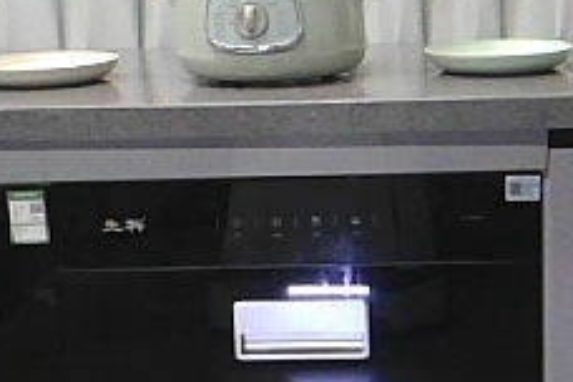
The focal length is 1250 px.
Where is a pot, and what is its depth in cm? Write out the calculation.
Position in the image: (242, 26)
Edges: (174, 31), (362, 23)
Span in the image = √((362 - 174)² + (31 - 23)²) = 188 px
Physical span ≈ 23.7 cm
Distance = focal length · physical span / span in the image = 1250 · 23.7 / 188 = 157.6 cm
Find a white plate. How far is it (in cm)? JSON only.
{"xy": [23, 69], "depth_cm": 159.1}
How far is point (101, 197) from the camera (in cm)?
148.3
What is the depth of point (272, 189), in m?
1.475
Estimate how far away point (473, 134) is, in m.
1.452
